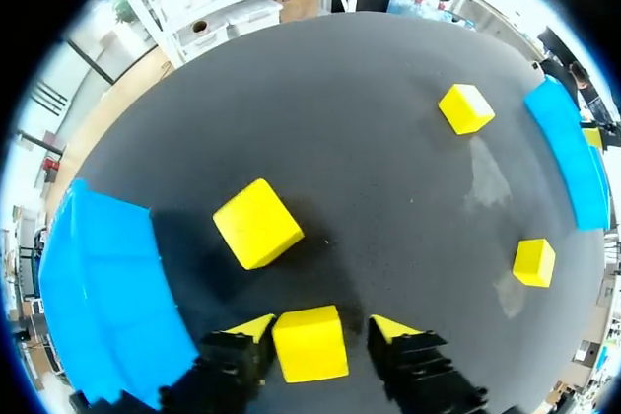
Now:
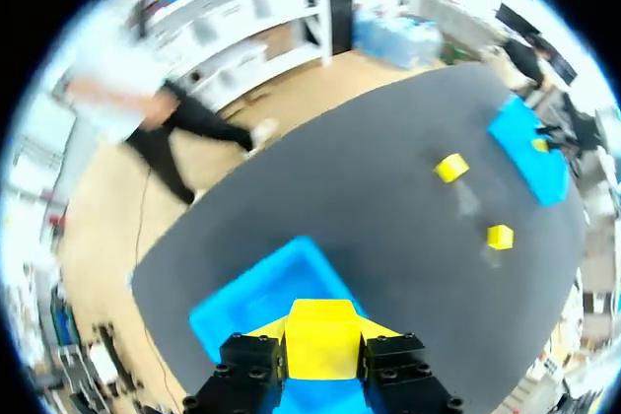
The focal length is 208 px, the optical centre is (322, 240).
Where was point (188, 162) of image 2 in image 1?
hidden
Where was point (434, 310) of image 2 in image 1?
[366, 383]
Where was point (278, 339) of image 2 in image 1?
on the gripper
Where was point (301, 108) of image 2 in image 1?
hidden
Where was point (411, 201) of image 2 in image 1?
[368, 141]
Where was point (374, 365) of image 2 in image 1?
on the gripper
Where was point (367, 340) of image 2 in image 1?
on the gripper
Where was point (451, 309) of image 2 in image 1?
hidden
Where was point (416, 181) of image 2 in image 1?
[389, 111]
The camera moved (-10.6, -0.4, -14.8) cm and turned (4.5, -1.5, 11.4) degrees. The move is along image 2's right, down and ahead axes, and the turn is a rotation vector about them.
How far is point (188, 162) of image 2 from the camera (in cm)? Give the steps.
Same point in image 1: hidden, so can't triangulate
Depth by eye ≈ 108.2 cm
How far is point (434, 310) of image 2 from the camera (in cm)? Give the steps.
Same point in image 1: (366, 383)
Lens distortion: too large to triangulate
Depth by eye ≈ 24.8 cm
